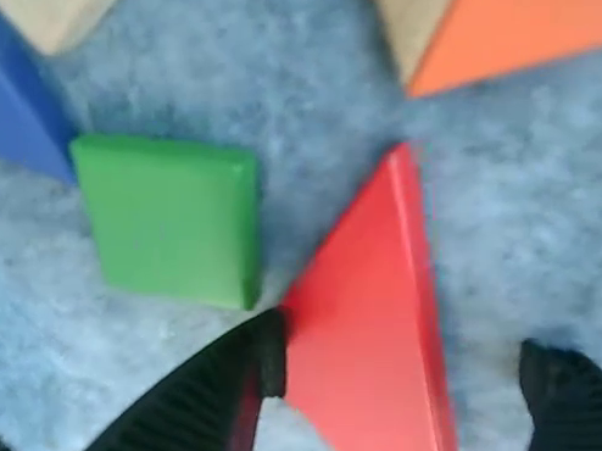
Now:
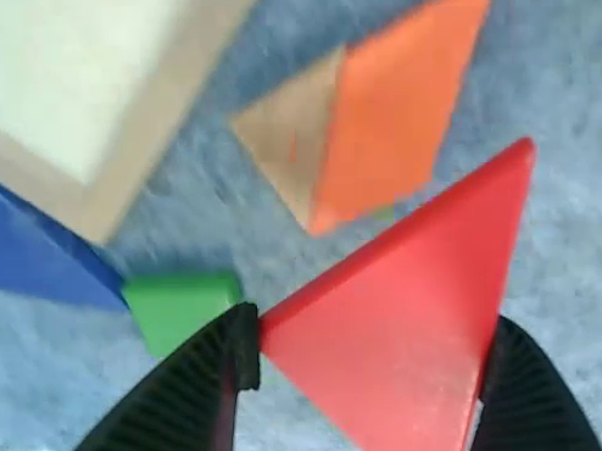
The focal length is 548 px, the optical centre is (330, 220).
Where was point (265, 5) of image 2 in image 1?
out of view
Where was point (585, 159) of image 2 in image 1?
out of view
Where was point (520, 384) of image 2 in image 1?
on the gripper
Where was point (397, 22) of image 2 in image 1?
out of view
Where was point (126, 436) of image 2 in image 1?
on the gripper
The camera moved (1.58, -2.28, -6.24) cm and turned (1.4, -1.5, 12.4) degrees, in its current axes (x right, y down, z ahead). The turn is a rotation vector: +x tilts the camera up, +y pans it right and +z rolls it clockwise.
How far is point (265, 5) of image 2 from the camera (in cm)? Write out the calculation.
Same point in image 1: out of view, so can't triangulate
Estimated depth ≈ 12.3 cm
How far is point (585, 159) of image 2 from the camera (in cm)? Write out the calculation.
Same point in image 1: out of view, so can't triangulate
Estimated depth ≈ 13.0 cm
